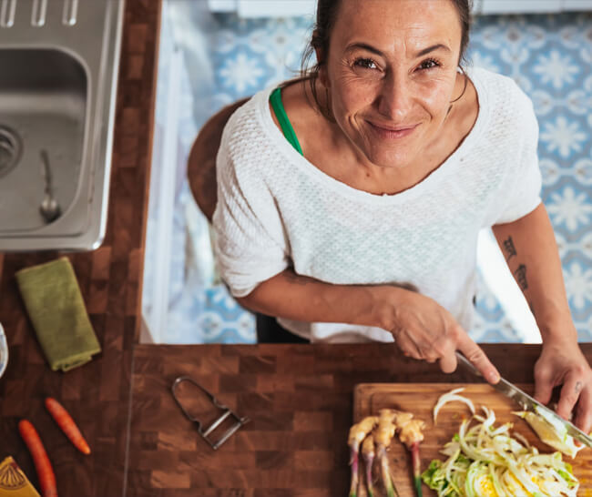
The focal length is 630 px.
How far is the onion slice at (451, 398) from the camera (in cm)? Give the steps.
Edge pixels: (432, 415), (473, 404)
Actual size ≈ 7.3 cm
Apparent size = sqrt((473 - 432)^2 + (415 - 404)^2) = 42 px
Distance from the camera = focal length * actual size / apparent size = 630 * 7.3 / 42 = 109.5 cm
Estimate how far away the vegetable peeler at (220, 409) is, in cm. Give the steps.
Edge pixels: (176, 376), (232, 436)
Actual size ≈ 14.3 cm
Apparent size = sqrt((232 - 176)^2 + (436 - 376)^2) = 82 px
Distance from the camera = focal length * actual size / apparent size = 630 * 14.3 / 82 = 109.9 cm
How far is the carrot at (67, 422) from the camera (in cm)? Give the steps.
Edge pixels: (48, 397), (88, 455)
Actual size ≈ 12.4 cm
Apparent size = sqrt((88 - 48)^2 + (455 - 397)^2) = 70 px
Distance from the camera = focal length * actual size / apparent size = 630 * 12.4 / 70 = 111.6 cm
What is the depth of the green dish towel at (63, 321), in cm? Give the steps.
Edge pixels: (40, 263), (77, 367)
Actual size ≈ 20.9 cm
Apparent size = sqrt((77 - 40)^2 + (367 - 263)^2) = 110 px
Distance from the camera = focal length * actual size / apparent size = 630 * 20.9 / 110 = 119.7 cm
